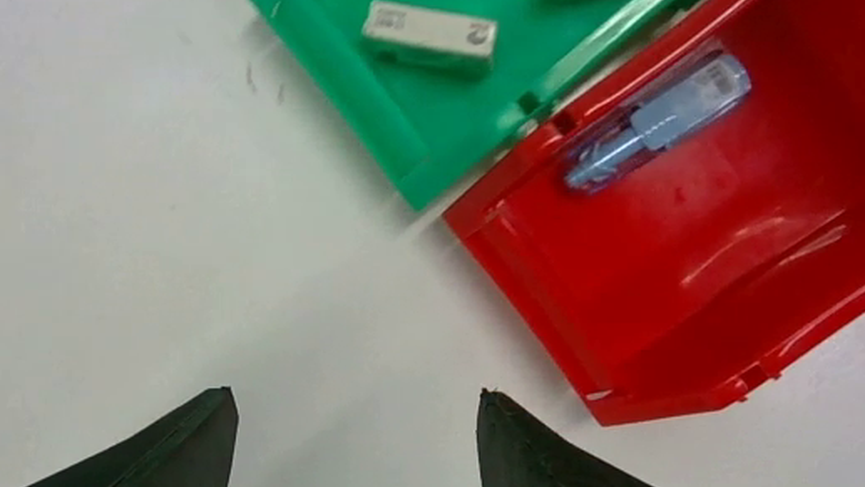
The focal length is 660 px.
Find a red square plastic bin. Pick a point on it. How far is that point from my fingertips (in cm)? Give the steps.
Where the fingertips would meet: pixel (349, 405), depth ≈ 14.9 cm
Red square plastic bin: pixel (671, 288), depth ≈ 30.3 cm
Forward = object depth - fingertip depth = 30.3 - 14.9 = 15.4 cm
Right of the fingertips ≈ 14.2 cm
Down from the fingertips ≈ -3.5 cm
Distance = √(forward² + right² + down²) = √(15.4² + 14.2² + (-3.5)²) = 21.2 cm
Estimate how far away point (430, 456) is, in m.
0.329
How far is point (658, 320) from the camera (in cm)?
30.5
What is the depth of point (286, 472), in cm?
33.9
